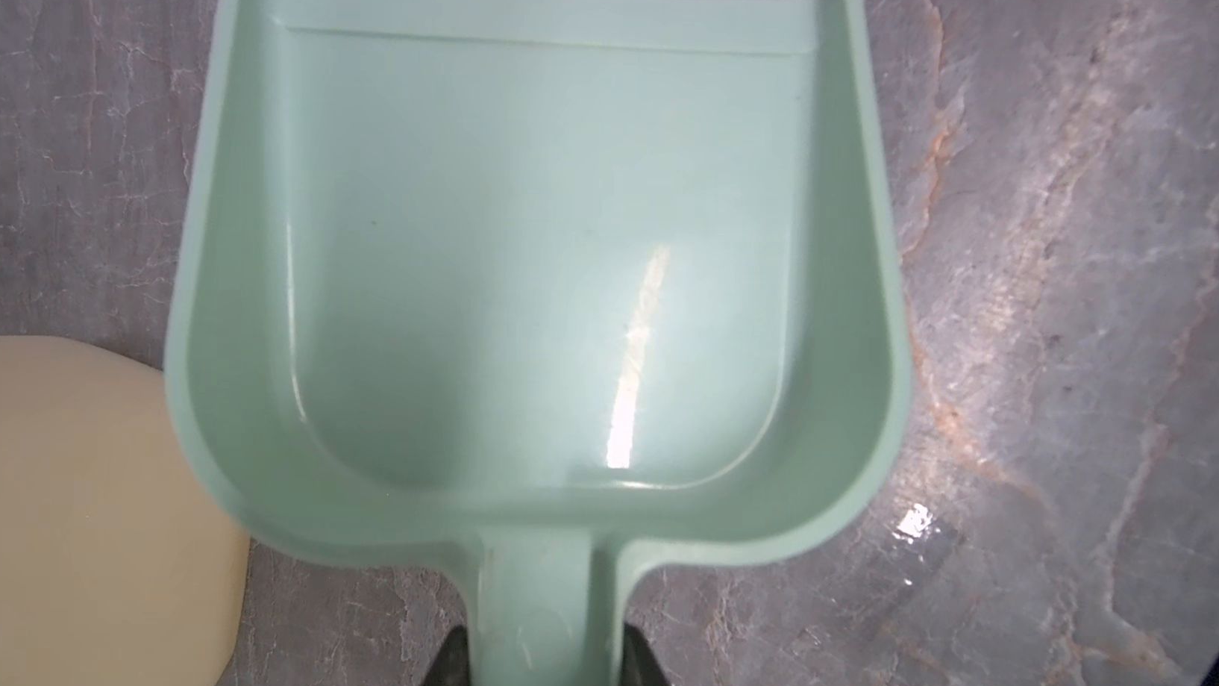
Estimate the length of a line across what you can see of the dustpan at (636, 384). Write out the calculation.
True size ≈ 13.6 cm
Edges: (166, 355), (908, 401)
Size in pixels = √((908 − 166)² + (401 − 355)²) = 743 px
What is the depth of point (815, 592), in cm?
18.9
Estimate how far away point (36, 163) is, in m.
0.304
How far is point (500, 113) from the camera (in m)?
0.124
